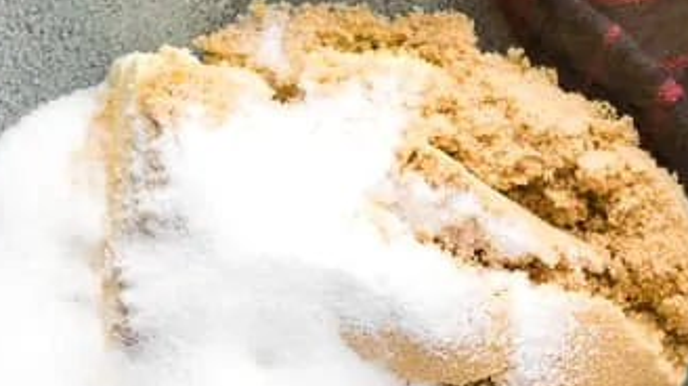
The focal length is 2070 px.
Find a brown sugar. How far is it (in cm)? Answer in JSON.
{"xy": [487, 217], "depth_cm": 38.5}
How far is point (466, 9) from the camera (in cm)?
42.2
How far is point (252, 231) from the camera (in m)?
0.377
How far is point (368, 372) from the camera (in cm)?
38.4
